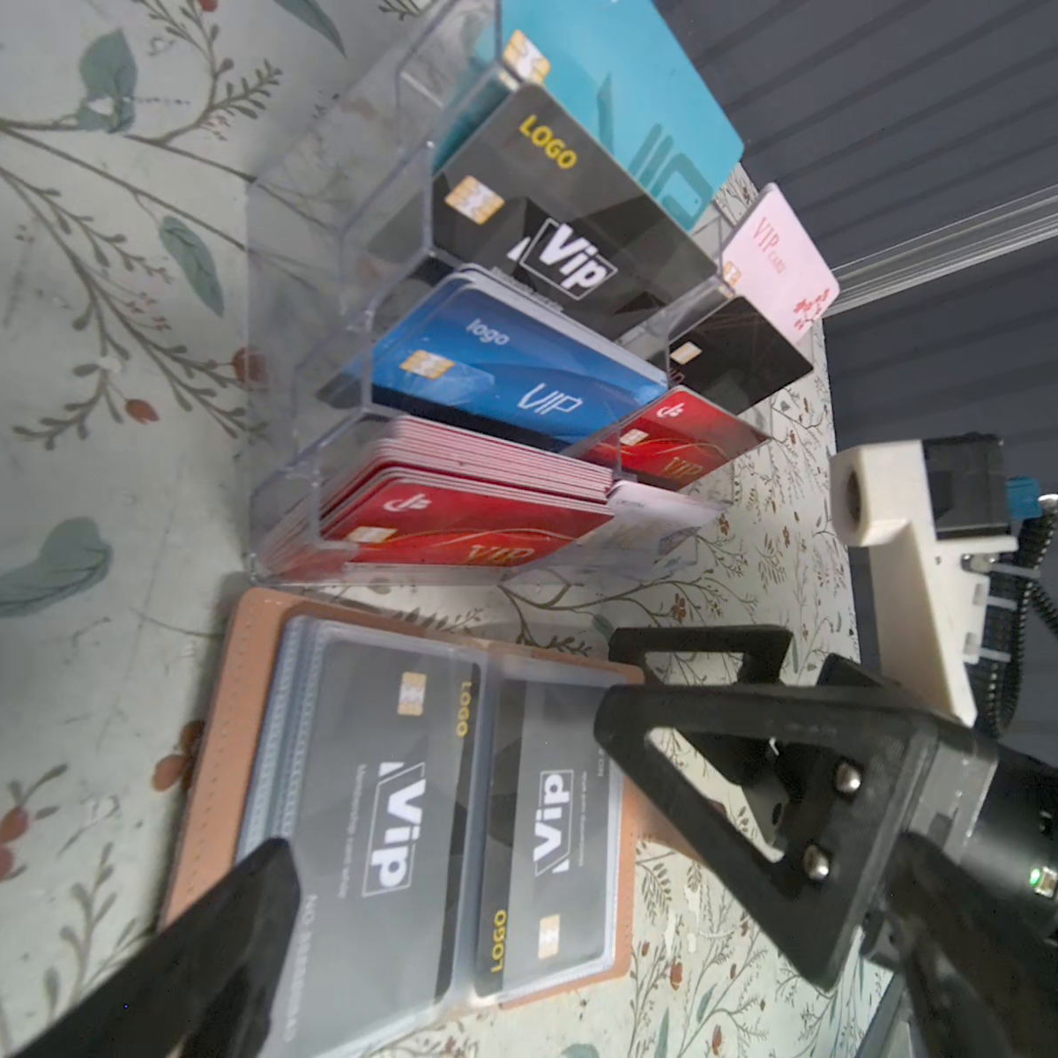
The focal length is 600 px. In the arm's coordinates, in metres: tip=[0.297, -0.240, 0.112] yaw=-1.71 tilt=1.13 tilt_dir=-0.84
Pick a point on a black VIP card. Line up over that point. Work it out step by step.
Black VIP card: at (544, 211)
Where the gripper would land: (291, 825)
Gap right in the image ≈ 0.002 m
Gap up in the image ≈ 0.131 m
Image right, in the arm's axes = (cos(yaw), sin(yaw)) = (cos(-1.71), sin(-1.71)) = (-0.139, -0.990)
Image up, in the arm's axes = (-sin(yaw), cos(yaw)) = (0.990, -0.139)
Move = gap right · image right + gap up · image up = 0.002 · (-0.139, -0.990) + 0.131 · (0.990, -0.139) = (0.129, -0.020) m
Target = tip + move = (0.297, -0.240) + (0.129, -0.020) = (0.426, -0.260) m
Distance to move = √(0.129² + (-0.020)²) = 0.131 m
Already lined up (within 0.02 m)? 0.131 ≥ 0.02, so no
